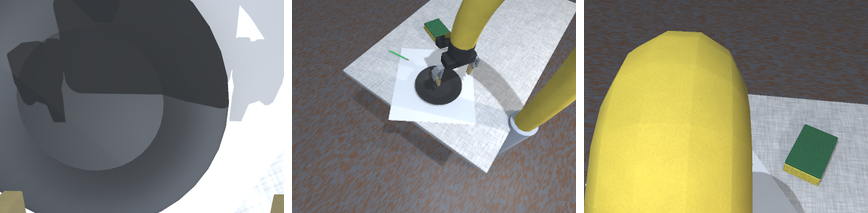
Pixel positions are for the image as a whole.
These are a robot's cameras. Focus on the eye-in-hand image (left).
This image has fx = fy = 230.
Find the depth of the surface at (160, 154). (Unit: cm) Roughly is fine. The surface at (160, 154) sits about 15 cm away.
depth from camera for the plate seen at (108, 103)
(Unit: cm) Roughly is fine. That's 15 cm.
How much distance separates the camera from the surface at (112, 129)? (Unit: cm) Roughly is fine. Approximately 15 cm.
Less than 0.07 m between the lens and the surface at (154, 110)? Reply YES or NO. NO.
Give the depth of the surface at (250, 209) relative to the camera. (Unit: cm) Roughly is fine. Somewhere near 17 cm.
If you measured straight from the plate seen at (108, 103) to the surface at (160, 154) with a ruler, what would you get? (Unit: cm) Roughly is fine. Somewhere around 5 cm.
